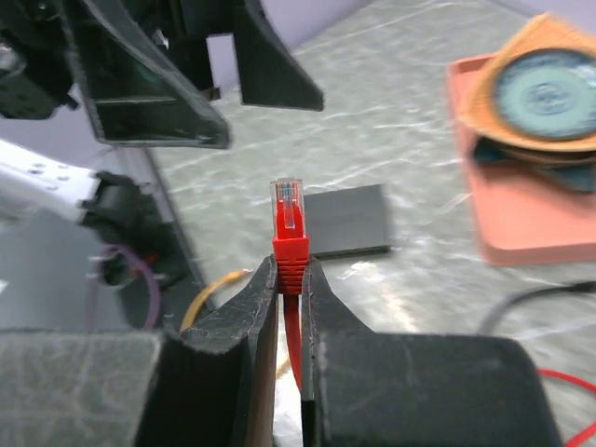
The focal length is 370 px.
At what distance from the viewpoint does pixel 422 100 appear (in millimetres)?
621

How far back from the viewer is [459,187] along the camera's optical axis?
0.520 meters

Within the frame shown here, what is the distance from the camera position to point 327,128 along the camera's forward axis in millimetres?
647

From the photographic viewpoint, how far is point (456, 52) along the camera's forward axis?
65.5cm

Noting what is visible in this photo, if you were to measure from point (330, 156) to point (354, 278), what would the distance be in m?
0.221

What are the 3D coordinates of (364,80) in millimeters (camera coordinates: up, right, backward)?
(264, 111, -683)

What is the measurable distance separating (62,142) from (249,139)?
38.5cm

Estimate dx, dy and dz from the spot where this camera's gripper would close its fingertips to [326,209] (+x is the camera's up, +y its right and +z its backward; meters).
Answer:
(0.035, 0.036, -0.383)

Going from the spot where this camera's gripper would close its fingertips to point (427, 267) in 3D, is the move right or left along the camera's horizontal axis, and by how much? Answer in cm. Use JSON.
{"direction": "right", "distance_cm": 16.5}

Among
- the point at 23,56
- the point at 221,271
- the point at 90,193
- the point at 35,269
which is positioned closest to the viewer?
the point at 23,56

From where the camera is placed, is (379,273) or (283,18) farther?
(283,18)

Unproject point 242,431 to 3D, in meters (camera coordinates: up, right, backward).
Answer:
(-0.037, -0.011, -0.064)

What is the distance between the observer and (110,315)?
0.571 meters

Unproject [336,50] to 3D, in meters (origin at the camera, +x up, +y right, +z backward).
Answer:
(0.352, 0.065, -0.750)

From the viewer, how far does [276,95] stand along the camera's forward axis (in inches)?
10.59

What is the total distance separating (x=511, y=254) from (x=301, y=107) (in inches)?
12.75

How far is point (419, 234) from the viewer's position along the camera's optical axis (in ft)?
1.647

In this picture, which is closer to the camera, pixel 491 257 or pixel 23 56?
pixel 23 56

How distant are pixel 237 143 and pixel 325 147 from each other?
0.177 metres

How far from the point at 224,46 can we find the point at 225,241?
42.8 centimetres

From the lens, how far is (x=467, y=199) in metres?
0.507

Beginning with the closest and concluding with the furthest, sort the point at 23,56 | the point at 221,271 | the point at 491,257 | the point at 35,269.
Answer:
the point at 23,56, the point at 491,257, the point at 221,271, the point at 35,269

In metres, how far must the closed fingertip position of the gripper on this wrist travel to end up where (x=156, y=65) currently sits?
0.123

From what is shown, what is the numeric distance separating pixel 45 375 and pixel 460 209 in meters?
0.529

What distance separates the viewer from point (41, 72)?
0.280 meters

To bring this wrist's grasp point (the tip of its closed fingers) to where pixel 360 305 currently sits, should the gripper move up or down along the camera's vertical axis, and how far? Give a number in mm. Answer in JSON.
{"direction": "down", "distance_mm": 91}
